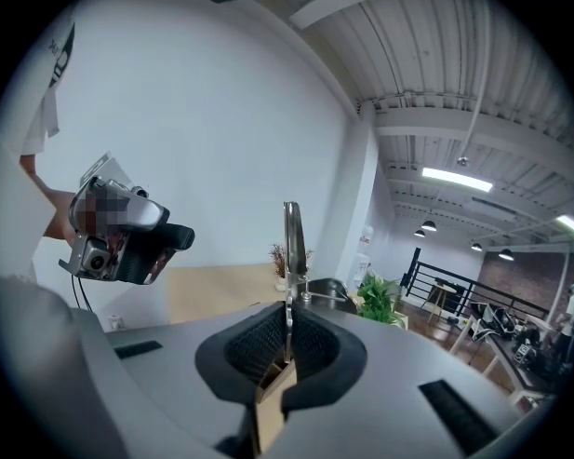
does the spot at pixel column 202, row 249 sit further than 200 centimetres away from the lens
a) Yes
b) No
b)
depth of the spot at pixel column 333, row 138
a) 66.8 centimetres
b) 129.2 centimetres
b)
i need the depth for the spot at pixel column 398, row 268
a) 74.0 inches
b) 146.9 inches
b)
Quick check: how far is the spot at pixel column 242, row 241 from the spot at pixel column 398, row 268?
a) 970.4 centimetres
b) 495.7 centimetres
b)
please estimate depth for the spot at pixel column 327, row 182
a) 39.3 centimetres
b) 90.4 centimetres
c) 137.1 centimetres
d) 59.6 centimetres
c)
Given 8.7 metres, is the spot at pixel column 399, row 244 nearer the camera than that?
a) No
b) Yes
b)
